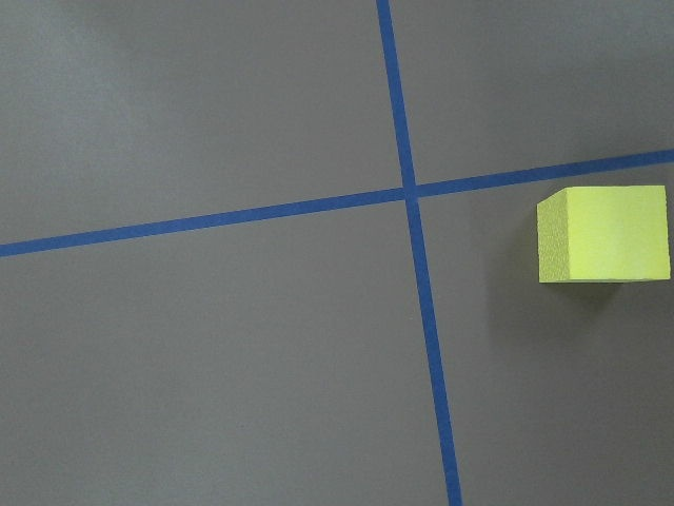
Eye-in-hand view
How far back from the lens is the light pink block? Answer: Not in view
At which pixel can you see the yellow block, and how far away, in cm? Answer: (601, 235), 30.9 centimetres
